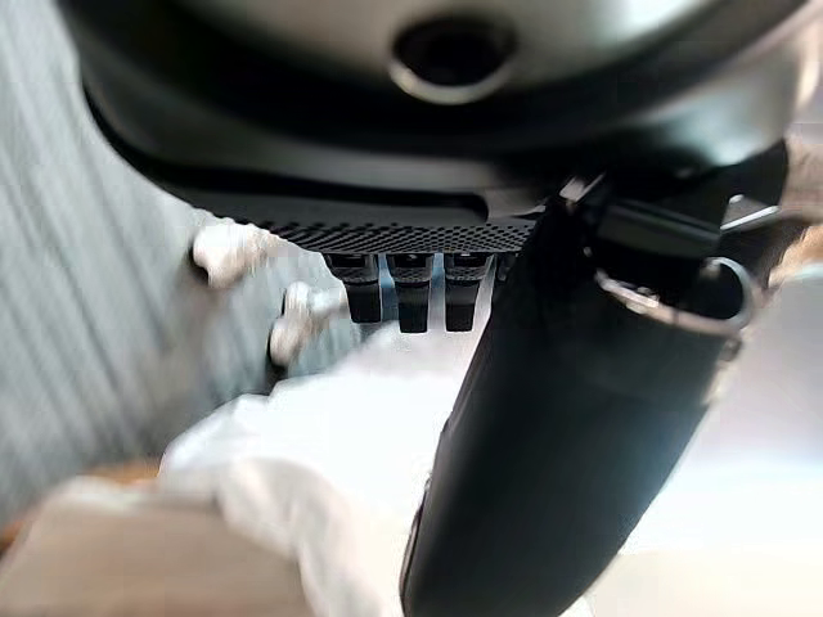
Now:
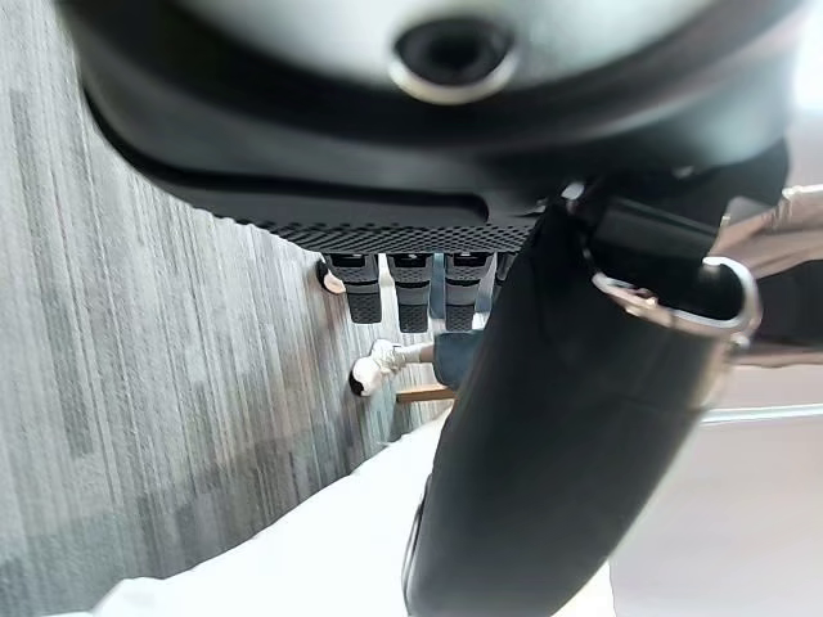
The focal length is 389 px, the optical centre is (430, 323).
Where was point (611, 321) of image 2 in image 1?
on the gripper
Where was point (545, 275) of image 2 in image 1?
on the gripper
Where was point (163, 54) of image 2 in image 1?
on the gripper
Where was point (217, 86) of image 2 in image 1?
on the gripper
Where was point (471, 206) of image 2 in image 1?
on the gripper
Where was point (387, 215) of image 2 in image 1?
on the gripper
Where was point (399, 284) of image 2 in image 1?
on the gripper
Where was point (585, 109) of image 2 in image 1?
on the gripper
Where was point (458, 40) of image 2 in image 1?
on the gripper
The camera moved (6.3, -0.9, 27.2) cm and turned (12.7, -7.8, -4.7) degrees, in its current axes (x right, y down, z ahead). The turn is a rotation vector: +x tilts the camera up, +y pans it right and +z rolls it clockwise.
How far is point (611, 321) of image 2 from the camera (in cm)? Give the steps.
In image 1: it moves with the camera, so can't triangulate
Depth by eye ≈ 5.6 cm
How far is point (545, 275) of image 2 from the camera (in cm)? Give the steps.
In image 1: it moves with the camera, so can't triangulate
Depth by eye ≈ 6.0 cm
